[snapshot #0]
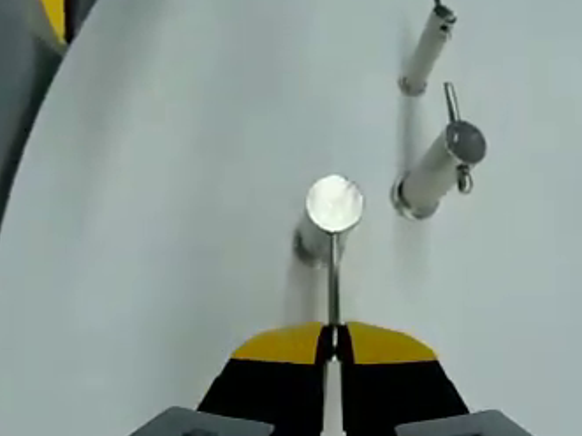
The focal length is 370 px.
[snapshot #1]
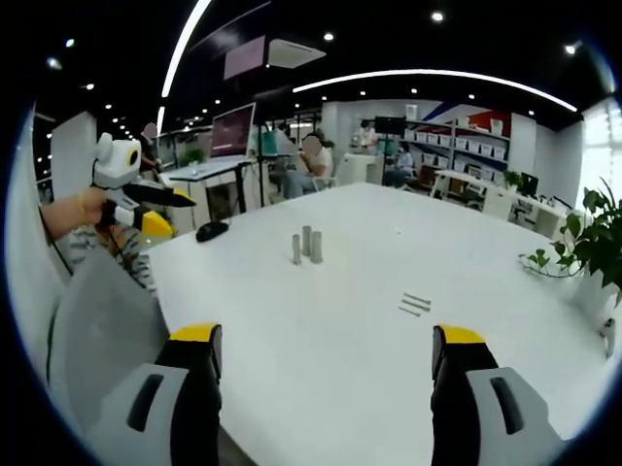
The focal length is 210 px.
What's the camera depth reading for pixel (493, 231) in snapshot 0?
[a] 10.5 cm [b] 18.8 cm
[b]
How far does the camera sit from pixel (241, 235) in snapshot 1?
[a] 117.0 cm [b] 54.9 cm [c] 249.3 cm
[b]
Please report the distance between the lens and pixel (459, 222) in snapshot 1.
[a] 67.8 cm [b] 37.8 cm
[a]
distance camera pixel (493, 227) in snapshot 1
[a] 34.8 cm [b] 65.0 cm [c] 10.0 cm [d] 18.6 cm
[b]
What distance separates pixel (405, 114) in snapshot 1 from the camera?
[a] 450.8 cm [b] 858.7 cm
[a]
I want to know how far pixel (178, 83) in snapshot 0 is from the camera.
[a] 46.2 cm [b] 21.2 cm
[b]
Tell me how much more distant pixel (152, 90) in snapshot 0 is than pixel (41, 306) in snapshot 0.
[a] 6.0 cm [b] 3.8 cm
[b]
